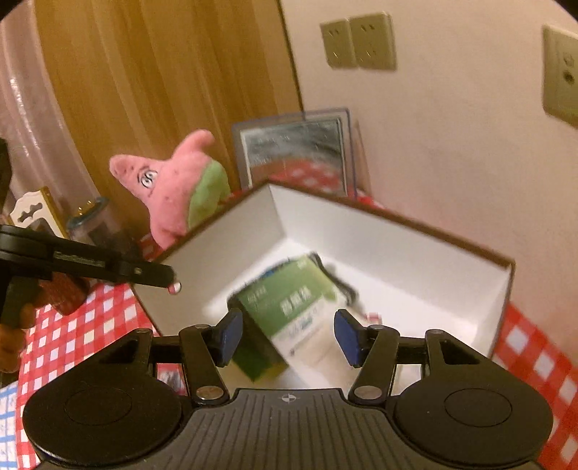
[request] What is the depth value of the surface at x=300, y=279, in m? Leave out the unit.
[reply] 0.290
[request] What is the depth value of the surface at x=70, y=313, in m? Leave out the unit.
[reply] 0.431
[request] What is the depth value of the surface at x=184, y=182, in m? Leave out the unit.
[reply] 0.436
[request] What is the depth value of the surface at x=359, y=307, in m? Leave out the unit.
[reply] 0.330
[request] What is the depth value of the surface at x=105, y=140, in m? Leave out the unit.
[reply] 0.421
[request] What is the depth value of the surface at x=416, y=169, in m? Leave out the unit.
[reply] 0.366
